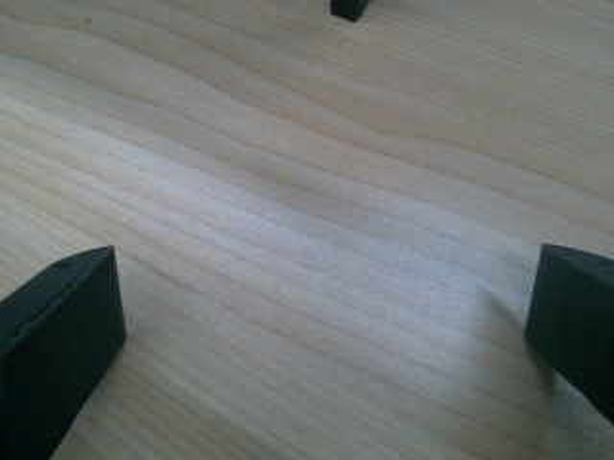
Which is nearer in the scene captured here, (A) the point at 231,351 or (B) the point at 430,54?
(A) the point at 231,351

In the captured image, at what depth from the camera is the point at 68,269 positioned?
0.07 metres

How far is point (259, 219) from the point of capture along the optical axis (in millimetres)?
117

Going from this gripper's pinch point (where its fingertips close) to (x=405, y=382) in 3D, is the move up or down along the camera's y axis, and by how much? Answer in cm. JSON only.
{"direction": "down", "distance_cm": 3.0}

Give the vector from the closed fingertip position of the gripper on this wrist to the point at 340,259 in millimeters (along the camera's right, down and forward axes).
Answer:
(7, 2, 0)

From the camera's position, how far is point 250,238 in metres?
0.11

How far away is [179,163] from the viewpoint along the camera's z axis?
125 mm

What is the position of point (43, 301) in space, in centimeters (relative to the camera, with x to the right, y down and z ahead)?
(-4.1, 1.1, 6.2)

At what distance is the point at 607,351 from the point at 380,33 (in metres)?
0.13

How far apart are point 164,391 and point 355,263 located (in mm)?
57

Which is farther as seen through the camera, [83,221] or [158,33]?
[158,33]

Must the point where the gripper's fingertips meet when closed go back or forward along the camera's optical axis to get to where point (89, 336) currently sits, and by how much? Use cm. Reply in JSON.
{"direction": "back", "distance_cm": 4.2}

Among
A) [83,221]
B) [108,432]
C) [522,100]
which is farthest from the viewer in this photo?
[522,100]

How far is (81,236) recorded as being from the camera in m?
0.11

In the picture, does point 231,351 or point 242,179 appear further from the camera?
point 242,179

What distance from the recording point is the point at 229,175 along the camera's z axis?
124mm

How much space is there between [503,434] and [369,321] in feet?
0.12

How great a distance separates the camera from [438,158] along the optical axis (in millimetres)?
131

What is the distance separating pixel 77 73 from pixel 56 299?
10.9cm

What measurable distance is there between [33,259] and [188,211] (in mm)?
43

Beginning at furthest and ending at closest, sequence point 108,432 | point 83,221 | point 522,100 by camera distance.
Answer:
point 522,100 → point 83,221 → point 108,432

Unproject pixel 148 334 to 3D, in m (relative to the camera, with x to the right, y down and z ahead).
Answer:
(-0.039, 0.026, 0.101)

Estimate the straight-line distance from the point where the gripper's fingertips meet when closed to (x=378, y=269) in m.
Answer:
0.02

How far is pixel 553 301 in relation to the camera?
0.272ft

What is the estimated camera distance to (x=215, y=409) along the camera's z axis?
0.09m

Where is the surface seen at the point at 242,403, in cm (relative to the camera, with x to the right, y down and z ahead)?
(-1.5, 4.0, 9.5)

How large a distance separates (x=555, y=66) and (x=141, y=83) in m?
0.15
